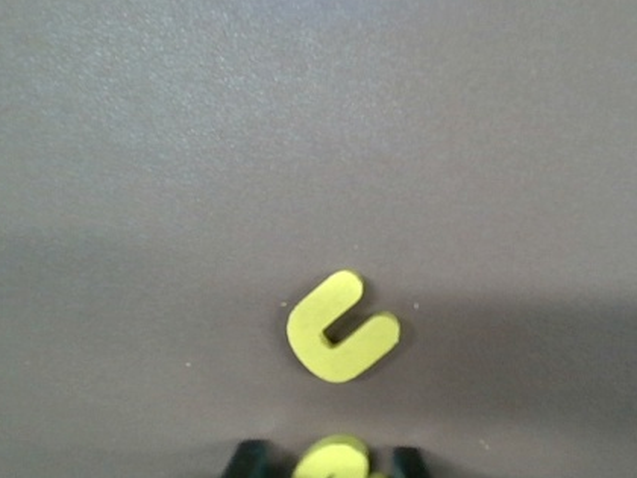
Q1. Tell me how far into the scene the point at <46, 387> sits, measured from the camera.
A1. Approximately 0.164 metres.

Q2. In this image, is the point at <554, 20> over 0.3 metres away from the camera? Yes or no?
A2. No.

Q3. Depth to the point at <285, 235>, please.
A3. Approximately 0.153 metres.

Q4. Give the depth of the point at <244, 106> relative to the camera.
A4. Approximately 0.153 metres.

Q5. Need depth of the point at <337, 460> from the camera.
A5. Approximately 0.147 metres.

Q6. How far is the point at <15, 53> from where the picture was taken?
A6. Approximately 0.161 metres.

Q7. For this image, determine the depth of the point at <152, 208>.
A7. Approximately 0.157 metres.

